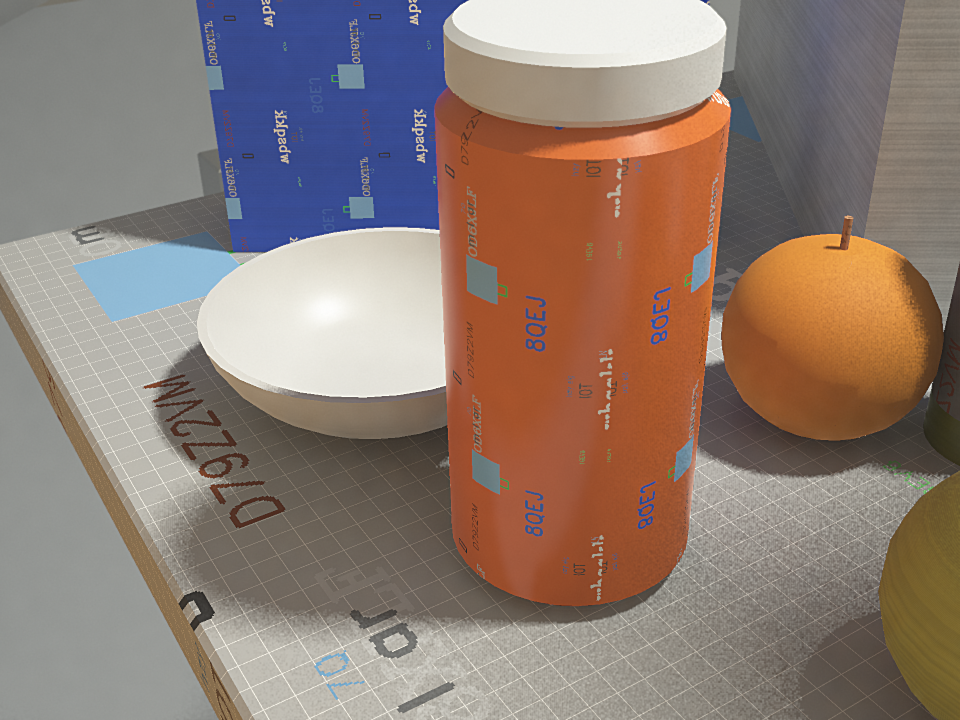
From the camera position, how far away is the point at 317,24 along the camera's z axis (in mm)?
432

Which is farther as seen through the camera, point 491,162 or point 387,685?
point 387,685

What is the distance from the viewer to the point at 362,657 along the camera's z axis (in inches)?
11.33

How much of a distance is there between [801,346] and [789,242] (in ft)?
0.137

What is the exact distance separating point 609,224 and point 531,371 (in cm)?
4.1

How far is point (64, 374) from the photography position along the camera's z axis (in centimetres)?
40.5

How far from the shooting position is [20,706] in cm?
146.0

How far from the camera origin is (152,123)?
3283 mm

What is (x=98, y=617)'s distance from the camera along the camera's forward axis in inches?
62.73

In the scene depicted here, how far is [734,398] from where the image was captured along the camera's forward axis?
38.4cm

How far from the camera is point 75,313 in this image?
44.2cm

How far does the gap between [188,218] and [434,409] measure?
230 mm

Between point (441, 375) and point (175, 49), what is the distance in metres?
3.809

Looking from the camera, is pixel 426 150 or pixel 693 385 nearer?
pixel 693 385

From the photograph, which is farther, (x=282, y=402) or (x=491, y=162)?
(x=282, y=402)

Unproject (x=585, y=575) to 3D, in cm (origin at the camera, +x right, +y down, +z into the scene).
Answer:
(2.7, 5.4, 28.8)

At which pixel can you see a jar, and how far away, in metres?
(577,284), 0.244 metres

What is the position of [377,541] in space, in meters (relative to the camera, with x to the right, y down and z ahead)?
(-0.029, 0.052, 0.325)
